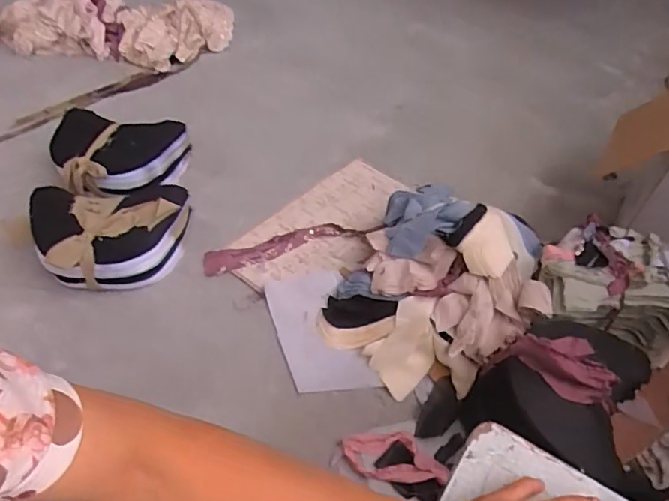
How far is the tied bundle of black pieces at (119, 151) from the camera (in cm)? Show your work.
Edge pixels: (49, 147), (187, 164)
Actual size ≈ 32.3 cm
Apparent size = √((187 − 49)² + (164 − 147)²) = 139 px
Focal length ≈ 520 px
Depth = focal length × actual size / apparent size = 520 × 32.3 / 139 = 120.8 cm
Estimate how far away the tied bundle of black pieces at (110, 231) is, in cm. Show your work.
Edge pixels: (29, 227), (188, 225)
Actual size ≈ 32.0 cm
Apparent size = √((188 − 29)² + (227 − 225)²) = 159 px
Depth = focal length × actual size / apparent size = 520 × 32.0 / 159 = 104.7 cm
